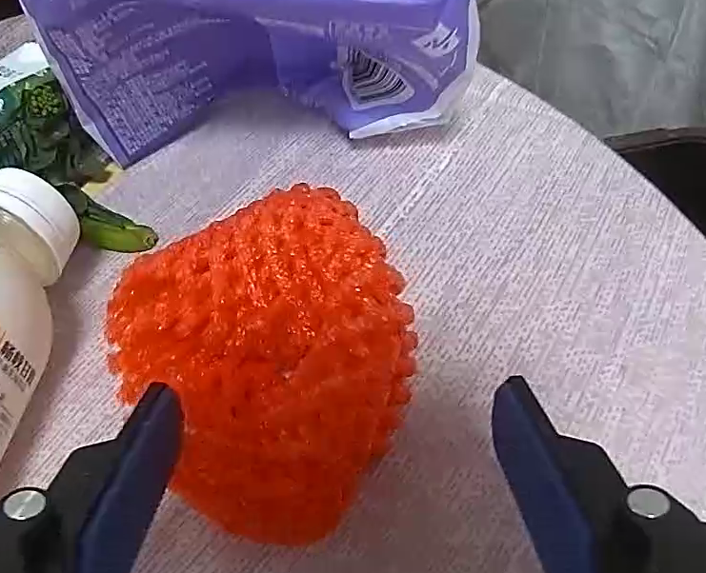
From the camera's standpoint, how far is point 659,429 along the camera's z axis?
14.7 cm

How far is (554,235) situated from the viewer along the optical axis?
0.192m

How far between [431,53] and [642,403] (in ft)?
0.418

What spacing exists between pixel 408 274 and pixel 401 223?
0.022 meters

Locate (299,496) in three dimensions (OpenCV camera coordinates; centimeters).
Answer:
(-1.1, 4.6, 12.3)

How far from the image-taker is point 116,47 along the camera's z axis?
0.183m

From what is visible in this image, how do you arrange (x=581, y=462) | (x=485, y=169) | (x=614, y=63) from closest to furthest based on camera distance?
(x=581, y=462), (x=485, y=169), (x=614, y=63)

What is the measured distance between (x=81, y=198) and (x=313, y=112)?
0.103m

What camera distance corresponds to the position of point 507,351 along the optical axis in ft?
0.549

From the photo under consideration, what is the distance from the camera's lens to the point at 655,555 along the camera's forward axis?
0.211 ft

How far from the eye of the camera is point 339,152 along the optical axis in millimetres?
224

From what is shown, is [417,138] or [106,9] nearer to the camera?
[106,9]

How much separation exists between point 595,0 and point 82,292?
561 mm

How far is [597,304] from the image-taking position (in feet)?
0.571

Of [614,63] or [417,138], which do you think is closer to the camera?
[417,138]

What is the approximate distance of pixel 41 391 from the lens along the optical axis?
0.550 ft

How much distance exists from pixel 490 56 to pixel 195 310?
0.705m

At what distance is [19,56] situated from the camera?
213mm

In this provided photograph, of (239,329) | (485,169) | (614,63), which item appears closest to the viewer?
(239,329)

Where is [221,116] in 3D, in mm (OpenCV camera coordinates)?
(-58, -74, 245)

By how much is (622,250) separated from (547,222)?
2.9 cm

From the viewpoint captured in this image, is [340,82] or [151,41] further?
[340,82]

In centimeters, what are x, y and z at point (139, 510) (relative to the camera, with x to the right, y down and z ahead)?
(-3.6, 3.9, 9.1)
